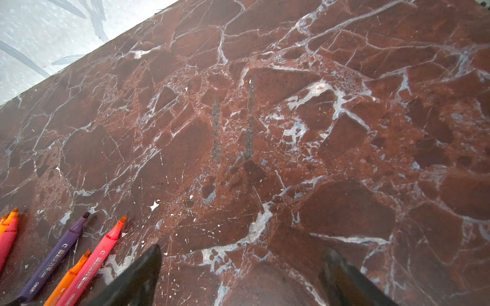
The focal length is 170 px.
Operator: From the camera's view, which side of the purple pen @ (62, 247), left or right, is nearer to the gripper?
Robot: right
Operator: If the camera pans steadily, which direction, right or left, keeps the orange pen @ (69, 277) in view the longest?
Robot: left
